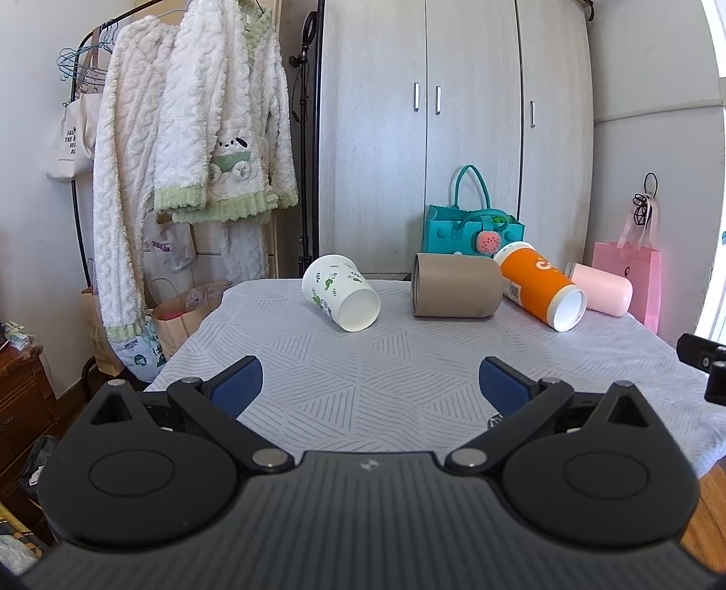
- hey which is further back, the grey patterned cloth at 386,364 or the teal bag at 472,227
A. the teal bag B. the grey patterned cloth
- A. the teal bag
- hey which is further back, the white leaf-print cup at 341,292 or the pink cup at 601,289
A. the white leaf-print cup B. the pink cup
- B. the pink cup
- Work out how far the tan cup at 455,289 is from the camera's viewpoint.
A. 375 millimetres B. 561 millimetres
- A. 375 millimetres
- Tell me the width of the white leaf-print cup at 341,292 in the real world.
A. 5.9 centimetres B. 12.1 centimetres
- A. 5.9 centimetres
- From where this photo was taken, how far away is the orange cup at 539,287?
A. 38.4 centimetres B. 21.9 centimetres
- A. 38.4 centimetres
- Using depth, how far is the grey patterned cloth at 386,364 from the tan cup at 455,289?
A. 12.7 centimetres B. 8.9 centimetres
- A. 12.7 centimetres
